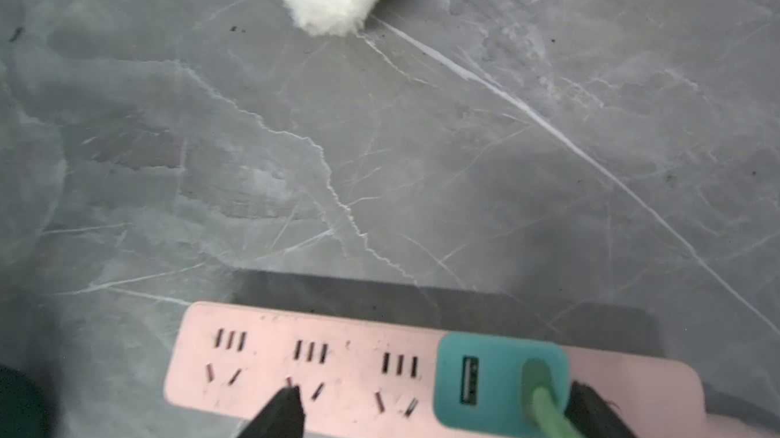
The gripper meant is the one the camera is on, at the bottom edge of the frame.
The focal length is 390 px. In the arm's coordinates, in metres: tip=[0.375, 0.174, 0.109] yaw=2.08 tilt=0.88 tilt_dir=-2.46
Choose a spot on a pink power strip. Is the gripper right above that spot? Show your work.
Pink power strip: at (360, 368)
Going straight down, the gripper lands at: (435, 402)
Offset right in the image: about -0.040 m
Offset up in the image: about 0.007 m
Image right, in the arm's axes = (cos(yaw), sin(yaw)) = (cos(2.08), sin(2.08)) = (-0.487, 0.873)
Image up, in the arm's axes = (-sin(yaw), cos(yaw)) = (-0.873, -0.487)
Move = offset right * image right + offset up * image up = -0.040 * (-0.487, 0.873) + 0.007 * (-0.873, -0.487) = (0.013, -0.038) m
Goal = tip + move = (0.375, 0.174) + (0.013, -0.038) = (0.388, 0.136) m
Length of the move = sqrt(0.013^2 + (-0.038)^2) = 0.040 m
Lined up (within 0.02 m)? 0.040 >= 0.02, so no
